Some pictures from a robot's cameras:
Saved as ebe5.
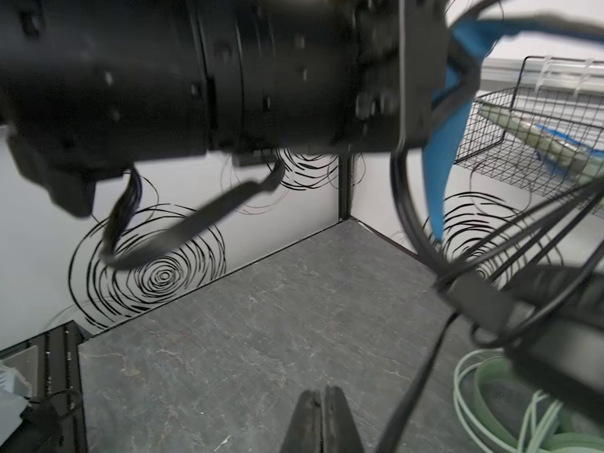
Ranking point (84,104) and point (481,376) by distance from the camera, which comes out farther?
point (481,376)

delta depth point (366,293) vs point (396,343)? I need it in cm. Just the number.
11.1

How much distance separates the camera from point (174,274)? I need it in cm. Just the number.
74.4

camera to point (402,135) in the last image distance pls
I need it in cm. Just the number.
10.4

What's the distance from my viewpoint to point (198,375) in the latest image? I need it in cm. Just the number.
53.8

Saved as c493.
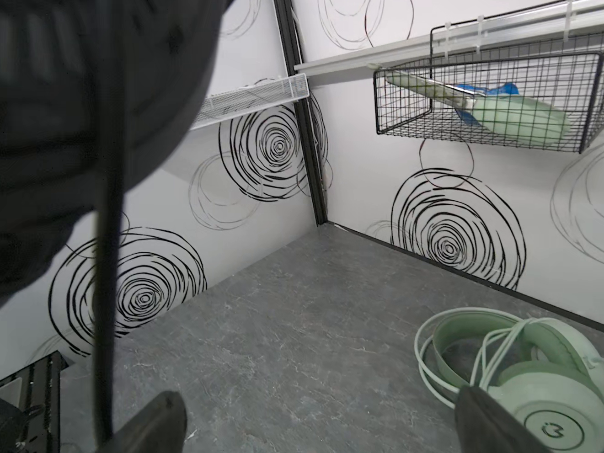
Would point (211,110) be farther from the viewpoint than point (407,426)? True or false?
True.

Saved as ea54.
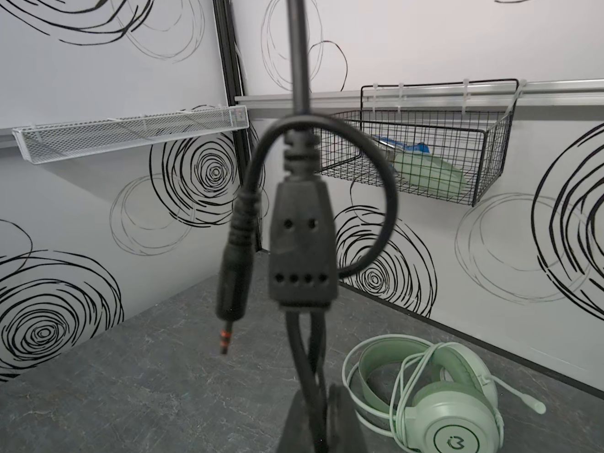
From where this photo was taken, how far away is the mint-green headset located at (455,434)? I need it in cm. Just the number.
35.4

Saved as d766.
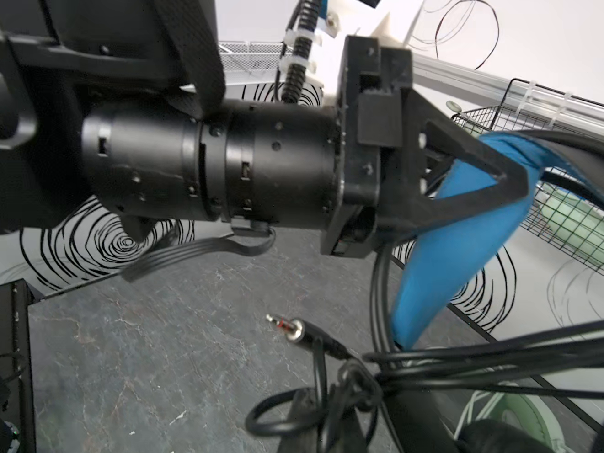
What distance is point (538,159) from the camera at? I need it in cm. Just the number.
15.2

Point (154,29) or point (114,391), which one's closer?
point (154,29)

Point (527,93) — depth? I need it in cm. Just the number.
45.0

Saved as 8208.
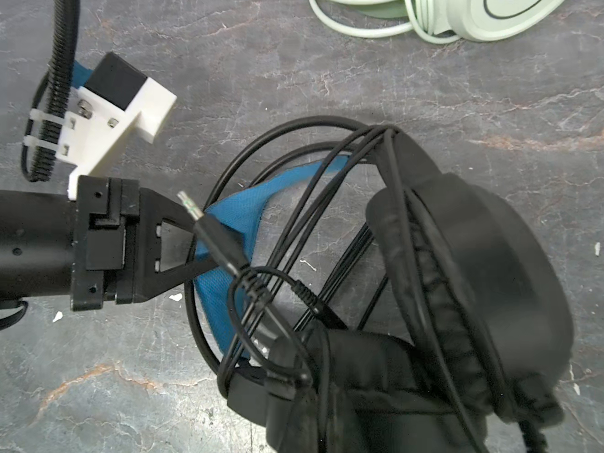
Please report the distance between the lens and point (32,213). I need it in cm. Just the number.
17.4

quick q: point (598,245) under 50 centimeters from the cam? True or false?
True.

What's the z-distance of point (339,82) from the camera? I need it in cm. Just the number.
27.7

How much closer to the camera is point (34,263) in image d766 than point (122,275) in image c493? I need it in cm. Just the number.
10.1

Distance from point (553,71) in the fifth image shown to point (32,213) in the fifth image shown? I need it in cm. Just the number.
36.9

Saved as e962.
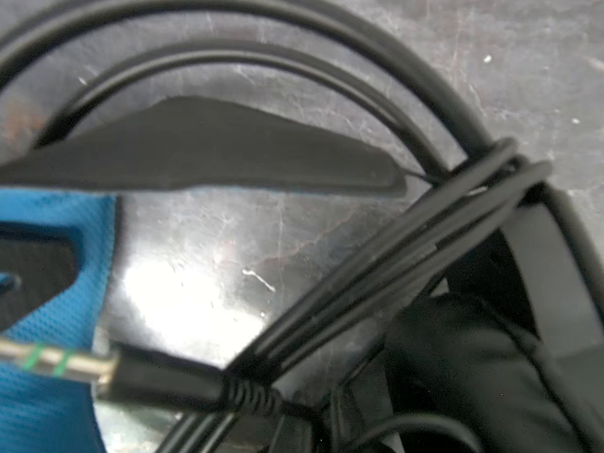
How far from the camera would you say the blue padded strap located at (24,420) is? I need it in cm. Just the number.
9.9

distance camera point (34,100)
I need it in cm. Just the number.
11.5

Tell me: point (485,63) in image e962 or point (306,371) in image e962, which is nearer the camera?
point (485,63) in image e962

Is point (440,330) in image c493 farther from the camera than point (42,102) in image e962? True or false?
True.

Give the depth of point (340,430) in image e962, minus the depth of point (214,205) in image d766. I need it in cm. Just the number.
-5.9

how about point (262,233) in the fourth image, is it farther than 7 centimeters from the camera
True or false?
True.

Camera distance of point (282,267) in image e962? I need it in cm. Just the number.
12.9

